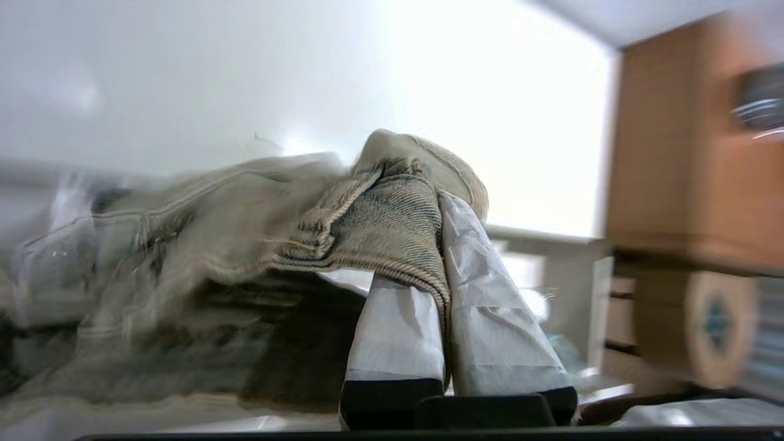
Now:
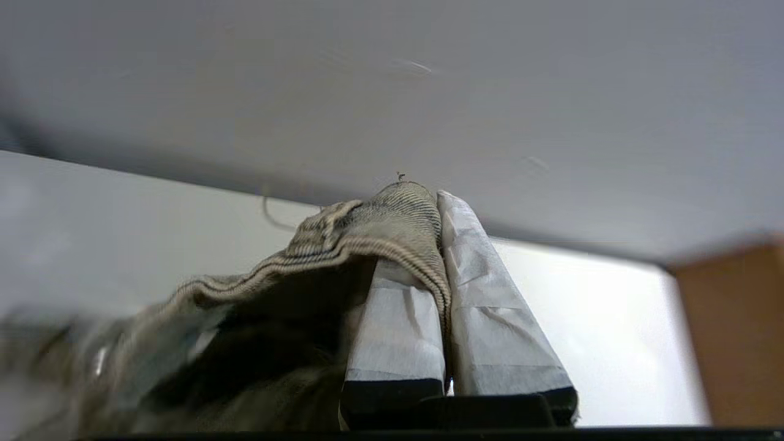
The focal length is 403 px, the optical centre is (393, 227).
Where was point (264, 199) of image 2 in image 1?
out of view
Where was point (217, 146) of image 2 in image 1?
out of view
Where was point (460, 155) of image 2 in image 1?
out of view
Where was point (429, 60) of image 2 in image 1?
out of view
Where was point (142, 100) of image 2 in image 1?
out of view
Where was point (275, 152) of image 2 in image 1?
out of view
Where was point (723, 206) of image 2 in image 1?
out of view
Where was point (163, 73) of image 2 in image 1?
out of view
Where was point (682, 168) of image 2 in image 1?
out of view
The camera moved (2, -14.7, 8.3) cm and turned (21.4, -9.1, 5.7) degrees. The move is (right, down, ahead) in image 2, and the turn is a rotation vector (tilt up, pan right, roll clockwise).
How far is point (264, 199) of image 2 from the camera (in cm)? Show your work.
In image 1: out of view, so can't triangulate
Depth by eye ≈ 44.6 cm
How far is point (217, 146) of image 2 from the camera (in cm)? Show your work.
In image 1: out of view, so can't triangulate
Depth by eye ≈ 37.9 cm
